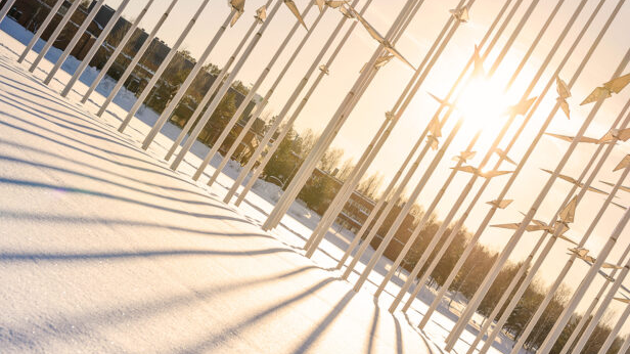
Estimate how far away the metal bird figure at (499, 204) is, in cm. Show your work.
Edge pixels: (485, 203), (512, 201)
Actual size ≈ 38.6 cm
Size in the image = √((512 − 485)² + (203 − 201)²) = 27 px
Focal length ≈ 460 px
Depth = focal length × actual size / size in the image = 460 × 38.6 / 27 = 657.6 cm
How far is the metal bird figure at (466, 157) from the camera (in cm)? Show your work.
Edge pixels: (456, 163), (475, 151)
Actual size ≈ 34.2 cm
Size in the image = √((475 − 456)² + (163 − 151)²) = 22 px
Depth = focal length × actual size / size in the image = 460 × 34.2 / 22 = 715.1 cm
